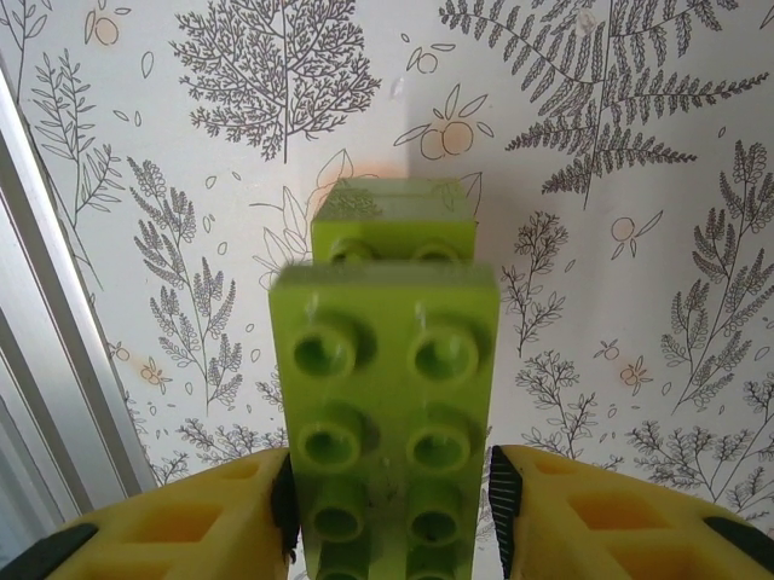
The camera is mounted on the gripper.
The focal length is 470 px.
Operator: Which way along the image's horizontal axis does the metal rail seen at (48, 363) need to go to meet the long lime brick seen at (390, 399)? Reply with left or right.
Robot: right
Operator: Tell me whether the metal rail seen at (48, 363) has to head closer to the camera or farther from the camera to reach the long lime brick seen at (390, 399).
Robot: closer
